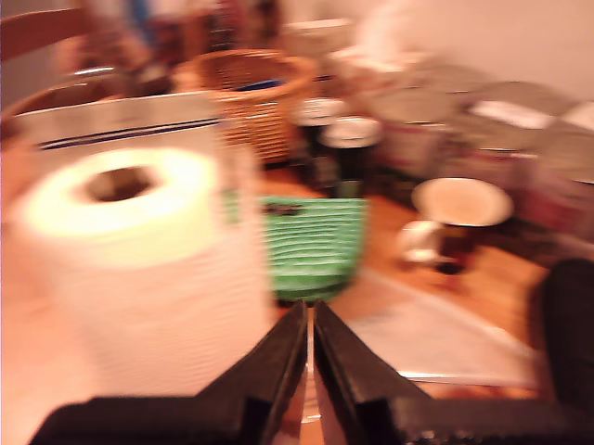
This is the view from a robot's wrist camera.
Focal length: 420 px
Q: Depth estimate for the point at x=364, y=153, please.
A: That's 490 millimetres.
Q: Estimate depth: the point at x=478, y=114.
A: Somewhere near 502 millimetres.
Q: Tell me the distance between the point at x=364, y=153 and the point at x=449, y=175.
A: Just about 103 millimetres.
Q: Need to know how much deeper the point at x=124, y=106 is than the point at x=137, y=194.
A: The point at x=124, y=106 is farther by 231 millimetres.
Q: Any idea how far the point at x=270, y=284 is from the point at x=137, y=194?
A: Around 189 millimetres, point to point.
